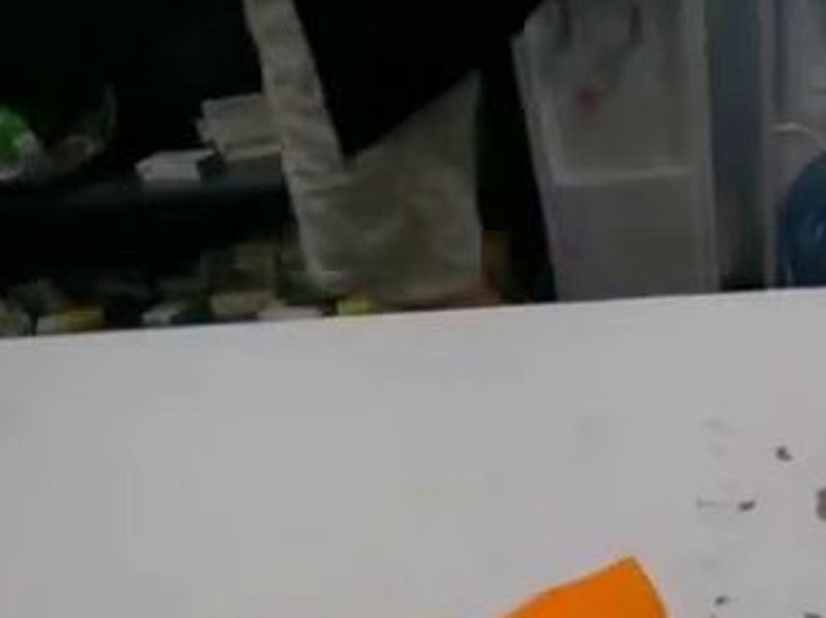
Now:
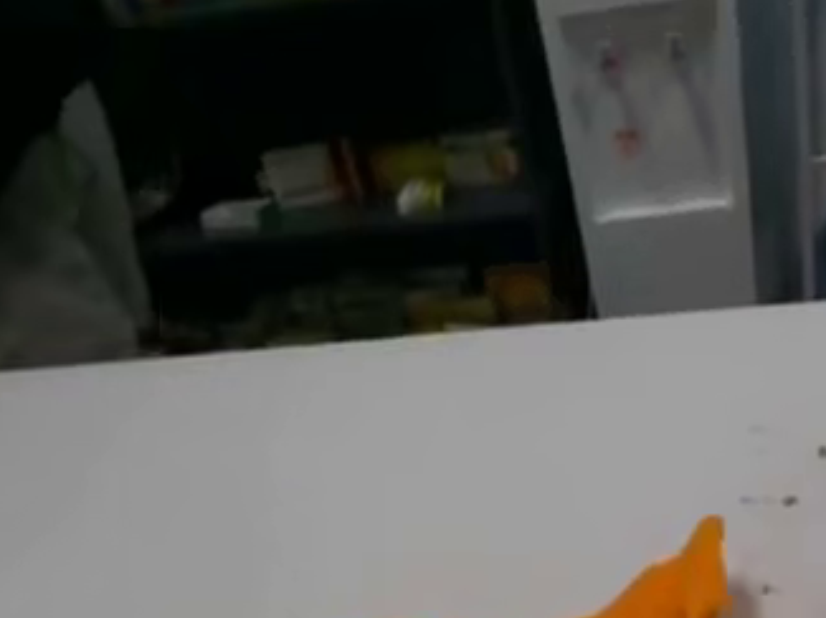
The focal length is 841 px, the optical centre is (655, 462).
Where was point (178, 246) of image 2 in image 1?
[114, 199]
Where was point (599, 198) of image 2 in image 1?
[558, 161]
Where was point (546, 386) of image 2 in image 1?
[495, 374]
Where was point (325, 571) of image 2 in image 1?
[258, 573]
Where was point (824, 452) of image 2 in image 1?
[783, 453]
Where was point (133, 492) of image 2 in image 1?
[51, 481]
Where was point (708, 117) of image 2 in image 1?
[671, 80]
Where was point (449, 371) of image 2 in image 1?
[394, 354]
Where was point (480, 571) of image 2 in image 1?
[422, 575]
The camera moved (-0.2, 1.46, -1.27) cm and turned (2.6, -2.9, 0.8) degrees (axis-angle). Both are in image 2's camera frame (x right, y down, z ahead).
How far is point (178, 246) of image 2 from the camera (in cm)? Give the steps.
In image 1: (114, 199)
Lens distortion: small
Corrected for the turn = (114, 199) rotated by (-2.6, 2.9, -0.8) degrees = (175, 254)
Parallax in y = 254 - 246 = 8 px, too small to triangulate
Depth ≈ 159.2 cm
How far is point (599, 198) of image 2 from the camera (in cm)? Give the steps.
In image 1: (558, 161)
Lens distortion: small
Corrected for the turn = (558, 161) rotated by (-2.6, 2.9, -0.8) degrees = (598, 206)
Parallax in y = 206 - 198 = 8 px, too small to triangulate
Depth ≈ 139.7 cm
